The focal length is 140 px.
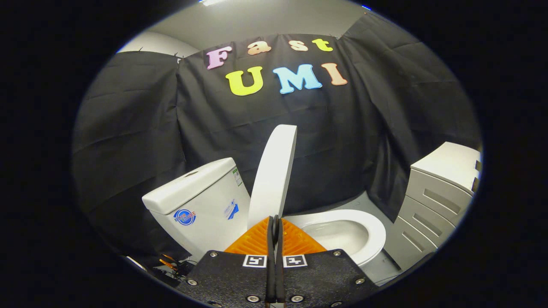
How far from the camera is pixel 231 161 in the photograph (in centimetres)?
46.2

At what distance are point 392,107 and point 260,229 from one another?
1182 mm

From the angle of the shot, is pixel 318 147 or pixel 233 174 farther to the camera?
pixel 318 147

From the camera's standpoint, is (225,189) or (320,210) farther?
(320,210)

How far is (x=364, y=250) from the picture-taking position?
25.8 cm

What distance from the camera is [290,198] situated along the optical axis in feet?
3.533

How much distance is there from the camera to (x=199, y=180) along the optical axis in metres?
0.300

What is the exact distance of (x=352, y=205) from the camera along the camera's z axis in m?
1.046

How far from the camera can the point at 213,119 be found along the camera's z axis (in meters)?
0.935

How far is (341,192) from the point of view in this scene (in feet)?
3.708

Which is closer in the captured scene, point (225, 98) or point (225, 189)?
point (225, 189)

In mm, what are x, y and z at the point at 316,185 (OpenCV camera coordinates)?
(299, 233, 1080)

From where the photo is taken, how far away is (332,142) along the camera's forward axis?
1031 millimetres

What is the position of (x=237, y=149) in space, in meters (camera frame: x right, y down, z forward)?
(-0.301, -0.081, 0.986)

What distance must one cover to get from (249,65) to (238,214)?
1.228m

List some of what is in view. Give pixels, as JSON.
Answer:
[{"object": "floor", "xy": [185, 258]}, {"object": "white lid", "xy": [274, 170]}]

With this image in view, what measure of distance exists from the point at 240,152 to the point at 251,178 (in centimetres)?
23.1

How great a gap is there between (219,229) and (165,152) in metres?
0.855
